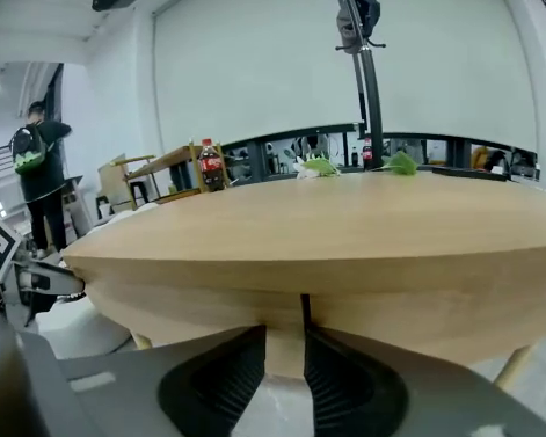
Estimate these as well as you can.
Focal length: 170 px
Q1. So how far away from us is point (139, 151) in this picture? Tell me briefly.
A1. Estimated at 1.37 metres.

Q2. Is point (381, 135) more in the foreground than point (288, 176)?
A2. Yes.

Q3. Check whether the distance from the camera to point (347, 129) is below 0.5 metres.
A3. No.

Q4. Range to point (126, 206)? Answer in a sentence.
A4. That's 1.40 metres.

Q5. Estimate the distance from the camera to point (157, 153). Tell me briefly.
A5. Roughly 1.47 metres from the viewpoint.

